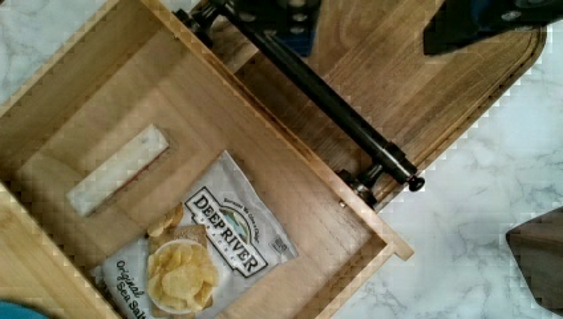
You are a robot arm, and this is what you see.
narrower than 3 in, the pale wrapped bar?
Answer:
Yep
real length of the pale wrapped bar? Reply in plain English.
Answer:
The maximum extent of the pale wrapped bar is roughly 4.6 in.
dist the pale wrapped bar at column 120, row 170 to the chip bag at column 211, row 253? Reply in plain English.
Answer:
In the real scene, the pale wrapped bar and the chip bag are separated by 4.9 in, point to point.
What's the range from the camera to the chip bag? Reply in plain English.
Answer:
The distance from the camera to the chip bag is 15.6 in.
